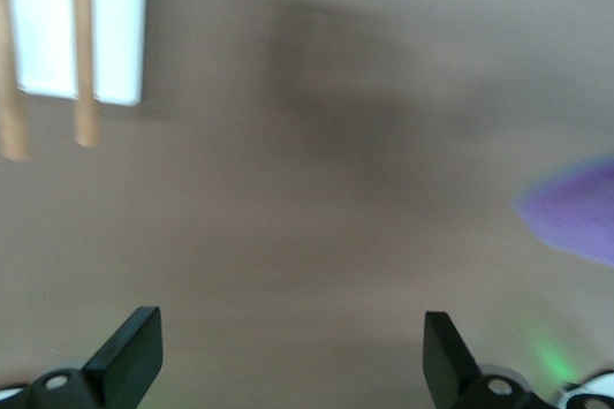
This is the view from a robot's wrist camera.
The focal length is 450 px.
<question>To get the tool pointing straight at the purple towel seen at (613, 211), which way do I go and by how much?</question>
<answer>Right 190 millimetres and up 25 millimetres.</answer>
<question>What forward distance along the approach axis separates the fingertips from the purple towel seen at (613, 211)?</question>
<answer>Around 112 millimetres.</answer>
